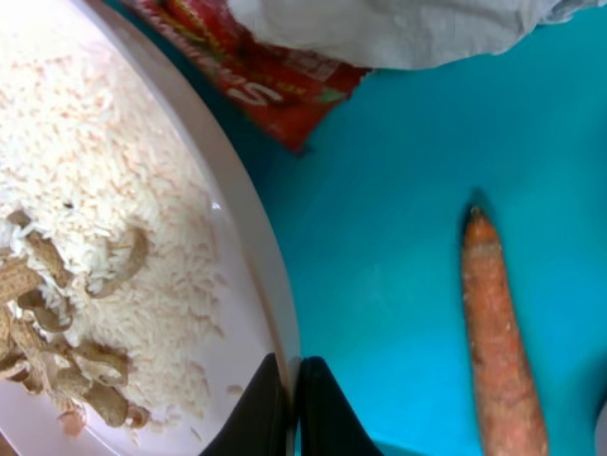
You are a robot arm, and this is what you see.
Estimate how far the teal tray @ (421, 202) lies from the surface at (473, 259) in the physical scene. 0.029 metres
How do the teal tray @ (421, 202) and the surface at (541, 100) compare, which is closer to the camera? the surface at (541, 100)
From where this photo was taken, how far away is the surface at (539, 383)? 0.185 metres
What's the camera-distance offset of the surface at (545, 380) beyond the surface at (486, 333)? 0.025 metres
